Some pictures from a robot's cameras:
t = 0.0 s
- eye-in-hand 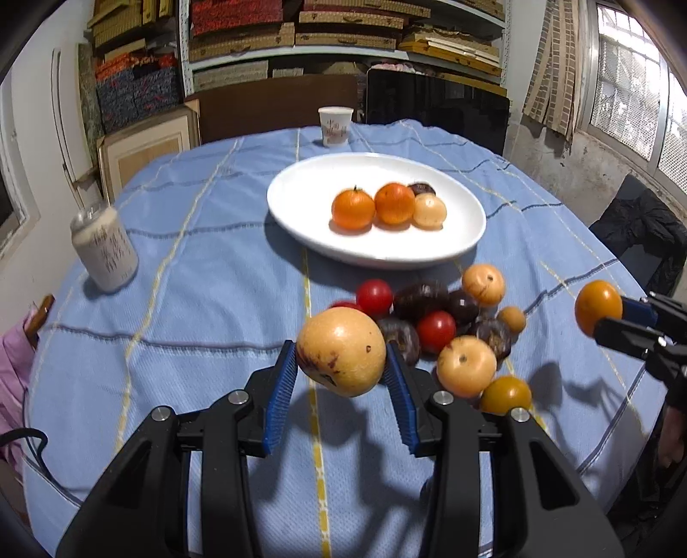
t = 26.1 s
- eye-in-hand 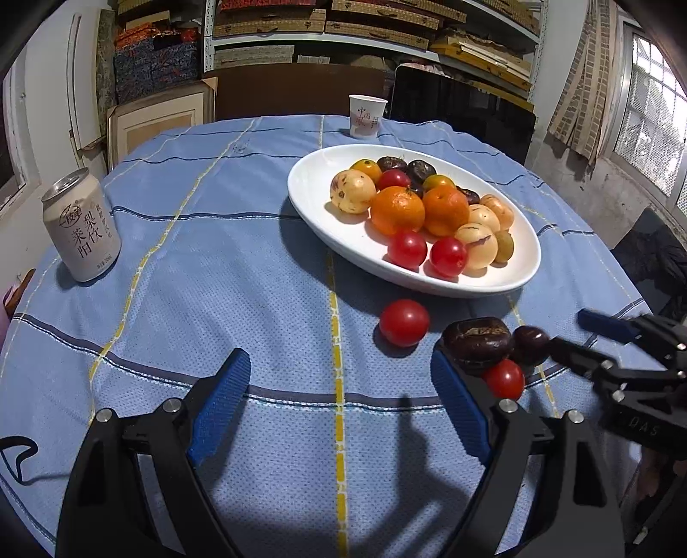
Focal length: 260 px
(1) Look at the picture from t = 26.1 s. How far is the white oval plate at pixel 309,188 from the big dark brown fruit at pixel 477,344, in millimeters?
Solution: 195mm
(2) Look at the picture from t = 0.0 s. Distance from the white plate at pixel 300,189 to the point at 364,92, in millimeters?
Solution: 1206mm
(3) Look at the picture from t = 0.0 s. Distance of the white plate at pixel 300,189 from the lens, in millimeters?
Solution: 321mm
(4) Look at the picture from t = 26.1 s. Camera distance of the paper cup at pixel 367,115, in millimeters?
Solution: 409mm
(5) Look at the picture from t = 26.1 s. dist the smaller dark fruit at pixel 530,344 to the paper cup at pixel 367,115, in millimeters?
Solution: 446mm
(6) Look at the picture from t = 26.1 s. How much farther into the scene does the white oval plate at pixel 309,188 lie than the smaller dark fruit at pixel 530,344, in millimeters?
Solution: 104mm
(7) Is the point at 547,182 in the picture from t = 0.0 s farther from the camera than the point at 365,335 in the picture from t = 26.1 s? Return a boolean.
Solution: true
